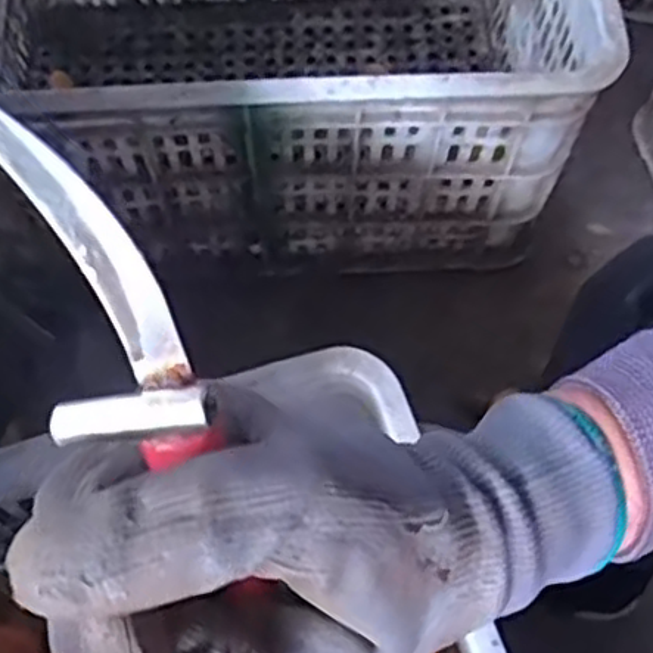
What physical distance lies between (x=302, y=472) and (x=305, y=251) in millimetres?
643

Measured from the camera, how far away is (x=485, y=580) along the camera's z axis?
210 mm

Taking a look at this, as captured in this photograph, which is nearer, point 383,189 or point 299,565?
point 299,565

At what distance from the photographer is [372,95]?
0.610 m

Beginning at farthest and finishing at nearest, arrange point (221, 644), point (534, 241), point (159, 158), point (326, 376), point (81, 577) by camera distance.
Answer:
point (534, 241)
point (159, 158)
point (326, 376)
point (221, 644)
point (81, 577)

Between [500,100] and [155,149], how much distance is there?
0.848ft

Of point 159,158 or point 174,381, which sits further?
point 159,158

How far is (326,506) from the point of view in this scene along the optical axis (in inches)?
7.05

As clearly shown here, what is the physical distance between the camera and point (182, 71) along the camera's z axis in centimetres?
93.8

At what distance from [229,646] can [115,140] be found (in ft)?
1.745

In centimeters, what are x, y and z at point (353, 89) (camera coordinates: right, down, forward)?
(1.8, -16.3, 60.8)

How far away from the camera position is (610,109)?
0.928m

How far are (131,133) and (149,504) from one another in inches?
20.27

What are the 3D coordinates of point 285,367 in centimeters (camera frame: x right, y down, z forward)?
(-2.4, 2.4, 51.8)

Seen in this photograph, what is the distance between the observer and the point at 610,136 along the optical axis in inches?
36.00

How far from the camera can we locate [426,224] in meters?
0.799

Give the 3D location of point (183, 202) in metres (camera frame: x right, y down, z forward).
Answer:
(-0.122, -0.105, 0.751)

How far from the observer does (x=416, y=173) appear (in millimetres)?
722

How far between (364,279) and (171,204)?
20.0cm

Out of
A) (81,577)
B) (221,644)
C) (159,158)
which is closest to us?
(81,577)

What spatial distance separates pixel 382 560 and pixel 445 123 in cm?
50.6

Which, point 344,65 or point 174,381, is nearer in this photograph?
point 174,381

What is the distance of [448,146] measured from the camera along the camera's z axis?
0.687 meters
